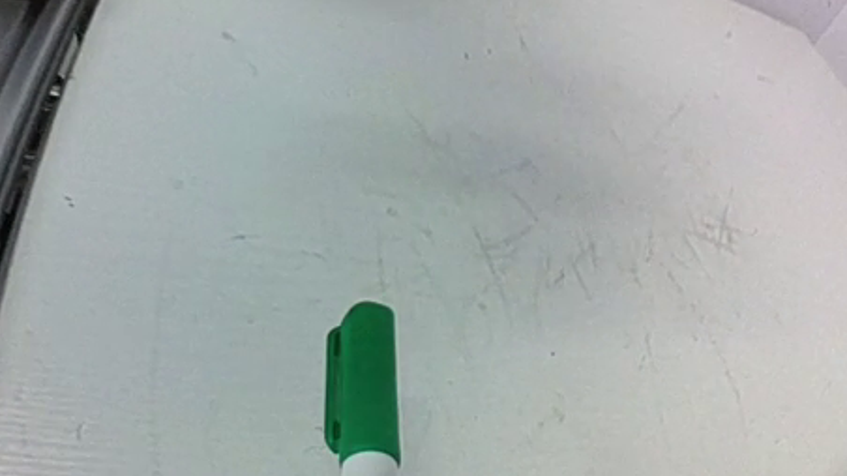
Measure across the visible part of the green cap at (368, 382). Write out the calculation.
Actual size ≈ 1.4 cm
Opposite edges: (326, 382), (396, 382)
Size in the image = 396 - 326 = 70 px
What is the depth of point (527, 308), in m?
0.253
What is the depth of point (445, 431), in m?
0.210
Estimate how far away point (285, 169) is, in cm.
26.3
